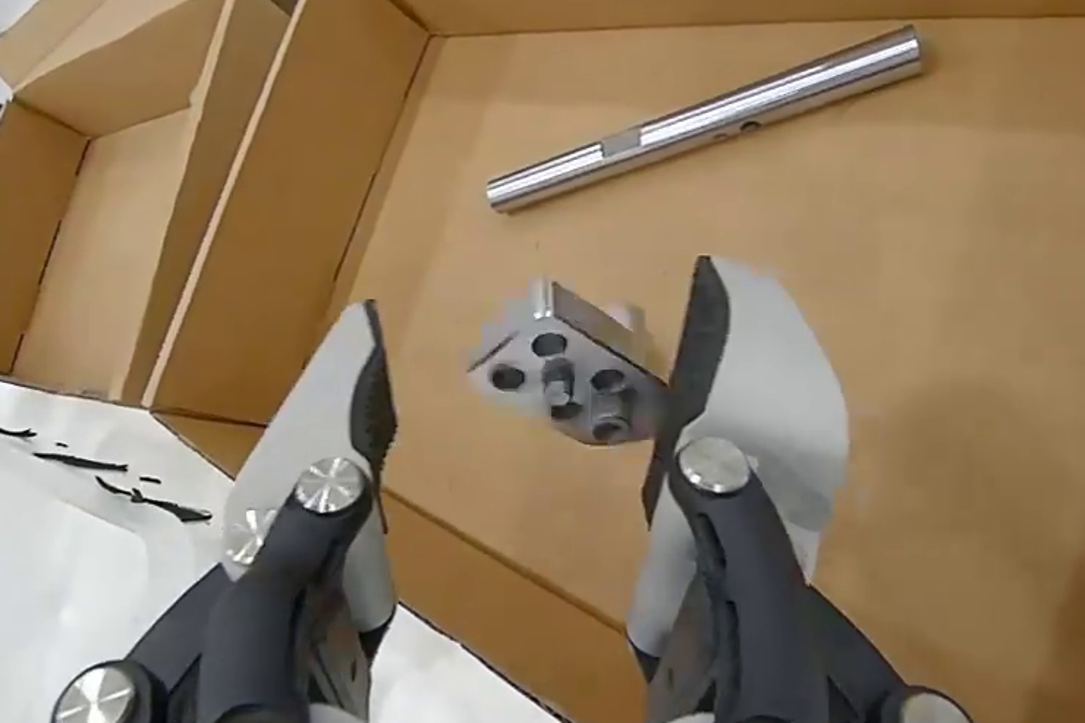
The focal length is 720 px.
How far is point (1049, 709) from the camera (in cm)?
15.2
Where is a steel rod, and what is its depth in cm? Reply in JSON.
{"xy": [707, 120], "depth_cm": 23.5}
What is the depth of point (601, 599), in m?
0.219
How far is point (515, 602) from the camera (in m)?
0.213
